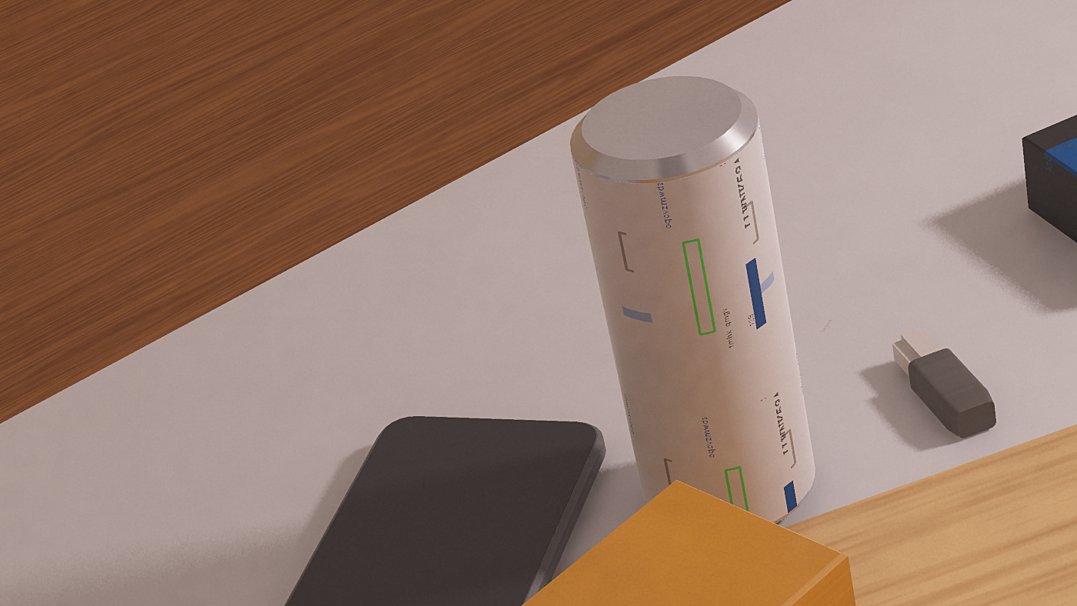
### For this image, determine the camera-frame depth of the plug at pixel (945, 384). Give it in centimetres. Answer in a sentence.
Relative to the camera, the plug at pixel (945, 384) sits at a depth of 78.2 cm.

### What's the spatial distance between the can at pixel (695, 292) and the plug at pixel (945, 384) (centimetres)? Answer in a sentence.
The distance separating the can at pixel (695, 292) and the plug at pixel (945, 384) is roughly 11.7 cm.

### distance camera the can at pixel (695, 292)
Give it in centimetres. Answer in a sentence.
The range from the camera to the can at pixel (695, 292) is 70.3 cm.

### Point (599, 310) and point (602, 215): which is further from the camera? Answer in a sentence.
In this photo, of point (599, 310) and point (602, 215), the more distant one is point (599, 310).

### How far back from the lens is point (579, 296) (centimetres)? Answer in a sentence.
From where the picture was taken, point (579, 296) is about 88.4 cm away.

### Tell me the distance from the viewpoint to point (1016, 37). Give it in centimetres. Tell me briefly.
Point (1016, 37) lies at roughly 97.7 cm from the camera.

